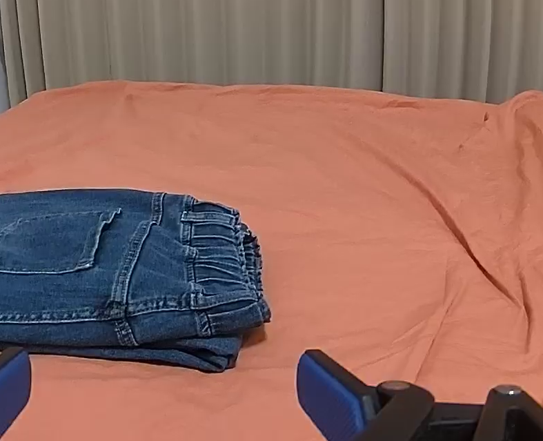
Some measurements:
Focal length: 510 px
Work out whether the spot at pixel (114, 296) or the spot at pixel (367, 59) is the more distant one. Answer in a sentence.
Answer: It would be the spot at pixel (367, 59).
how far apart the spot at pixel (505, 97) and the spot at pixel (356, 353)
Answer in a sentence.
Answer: They're about 1.63 metres apart.
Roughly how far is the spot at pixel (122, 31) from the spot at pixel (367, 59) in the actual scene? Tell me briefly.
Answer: approx 0.86 metres
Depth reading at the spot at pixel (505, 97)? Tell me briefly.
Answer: Depth: 1.72 metres.
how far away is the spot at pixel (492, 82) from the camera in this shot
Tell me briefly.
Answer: About 1.71 metres from the camera.
